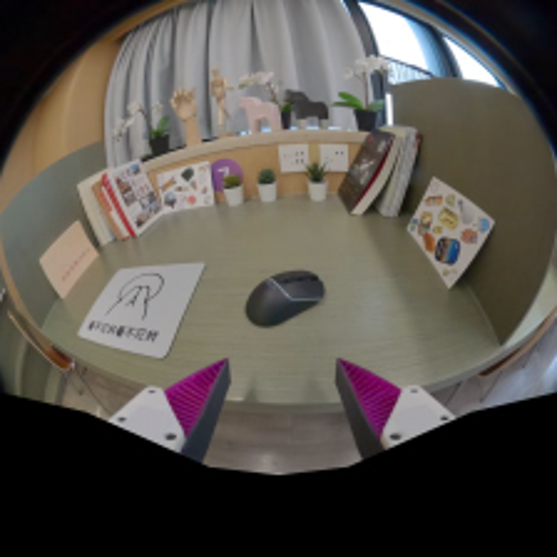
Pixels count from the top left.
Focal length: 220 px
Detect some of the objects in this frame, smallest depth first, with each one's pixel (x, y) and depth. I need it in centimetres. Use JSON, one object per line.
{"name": "black computer mouse", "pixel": [277, 299], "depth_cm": 24.6}
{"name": "book", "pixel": [451, 230], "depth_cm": 26.5}
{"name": "white mouse pad", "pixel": [142, 309], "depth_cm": 28.2}
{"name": "book", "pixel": [401, 175], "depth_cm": 38.3}
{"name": "book", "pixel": [359, 185], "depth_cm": 44.1}
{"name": "book", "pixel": [130, 190], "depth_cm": 45.6}
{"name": "small potted plant", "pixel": [267, 180], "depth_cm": 51.8}
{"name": "small potted plant", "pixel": [317, 180], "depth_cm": 52.5}
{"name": "purple round disc", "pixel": [220, 167], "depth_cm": 53.8}
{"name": "small potted plant", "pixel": [232, 185], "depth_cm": 55.1}
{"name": "book", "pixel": [190, 185], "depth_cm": 56.1}

